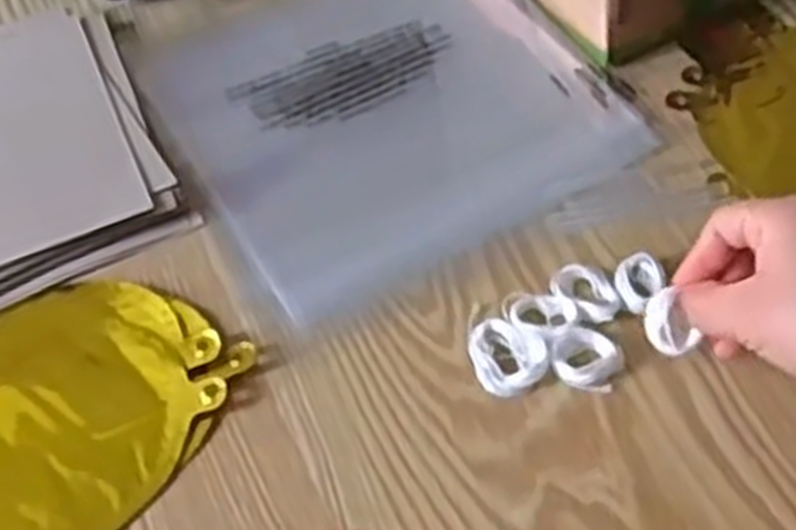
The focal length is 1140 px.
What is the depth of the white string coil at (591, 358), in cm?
48.4
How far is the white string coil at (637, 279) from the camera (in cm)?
50.9
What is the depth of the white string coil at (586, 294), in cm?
50.6
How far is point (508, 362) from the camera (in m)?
0.476
